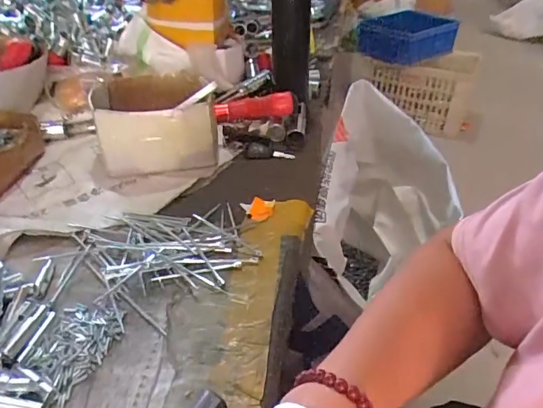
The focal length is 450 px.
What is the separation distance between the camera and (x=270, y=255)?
47.9 centimetres

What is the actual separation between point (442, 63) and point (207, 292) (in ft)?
7.280

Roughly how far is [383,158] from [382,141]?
45mm

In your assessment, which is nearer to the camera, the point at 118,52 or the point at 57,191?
the point at 57,191

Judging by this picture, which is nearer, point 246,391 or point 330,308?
point 246,391

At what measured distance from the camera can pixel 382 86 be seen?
238.2cm

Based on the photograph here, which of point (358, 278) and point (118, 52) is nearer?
point (118, 52)

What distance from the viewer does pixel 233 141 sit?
69.9cm

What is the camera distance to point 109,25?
2.877 feet

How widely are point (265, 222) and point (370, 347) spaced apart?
243mm

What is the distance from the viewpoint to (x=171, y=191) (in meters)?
0.587

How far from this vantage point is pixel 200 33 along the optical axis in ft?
2.615

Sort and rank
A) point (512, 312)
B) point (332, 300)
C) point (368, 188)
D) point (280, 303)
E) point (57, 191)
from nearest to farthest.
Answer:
point (512, 312) → point (280, 303) → point (57, 191) → point (332, 300) → point (368, 188)

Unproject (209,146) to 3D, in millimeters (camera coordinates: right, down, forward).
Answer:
(-87, -79, 630)

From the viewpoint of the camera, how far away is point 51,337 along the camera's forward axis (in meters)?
0.373

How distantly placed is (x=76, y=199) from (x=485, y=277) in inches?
18.34

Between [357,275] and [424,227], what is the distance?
32.2 cm

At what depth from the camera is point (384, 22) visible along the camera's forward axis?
2.074 metres

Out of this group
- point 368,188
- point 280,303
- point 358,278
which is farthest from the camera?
point 358,278

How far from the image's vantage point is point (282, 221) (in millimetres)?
533

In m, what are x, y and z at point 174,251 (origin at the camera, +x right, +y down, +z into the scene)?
(-0.101, 0.049, 0.470)

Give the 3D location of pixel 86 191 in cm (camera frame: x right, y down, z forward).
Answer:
(-23.7, -1.6, 57.8)

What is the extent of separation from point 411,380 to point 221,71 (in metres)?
0.658
